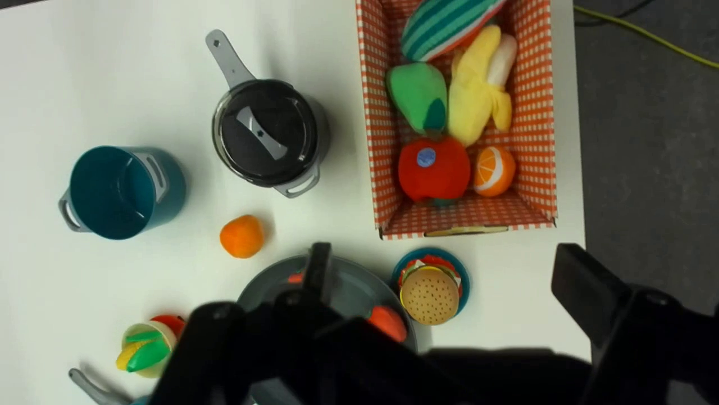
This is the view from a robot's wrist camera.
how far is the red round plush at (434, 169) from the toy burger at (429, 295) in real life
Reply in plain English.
Measured in 3D, the distance from the toy burger at (429, 295) to the red round plush at (434, 169) is 14.9 cm.
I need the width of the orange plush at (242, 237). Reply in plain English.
A gripper closing on the orange plush at (242, 237) needs an opening of about 6.0 cm.
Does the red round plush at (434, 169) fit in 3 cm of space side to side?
Nope.
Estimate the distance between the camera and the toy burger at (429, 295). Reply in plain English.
Looking through the camera, the toy burger at (429, 295) is about 48.0 cm away.
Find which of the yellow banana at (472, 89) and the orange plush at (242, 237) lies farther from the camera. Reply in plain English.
Comparing the yellow banana at (472, 89) with the orange plush at (242, 237), the object at greater depth is the orange plush.
